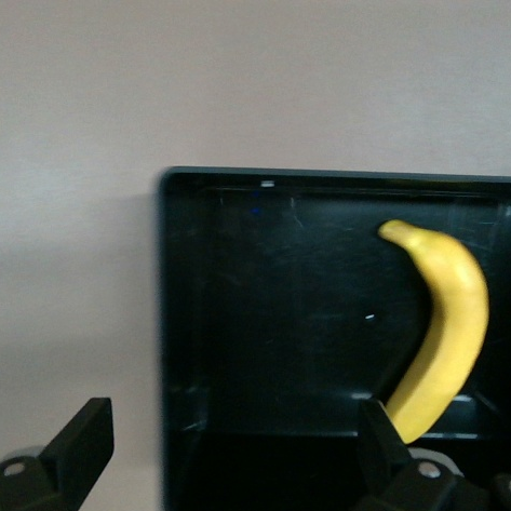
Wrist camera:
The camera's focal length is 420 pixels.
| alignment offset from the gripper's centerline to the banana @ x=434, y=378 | 5.8in to the right, 1.7in down |
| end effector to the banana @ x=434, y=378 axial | 6.5in |
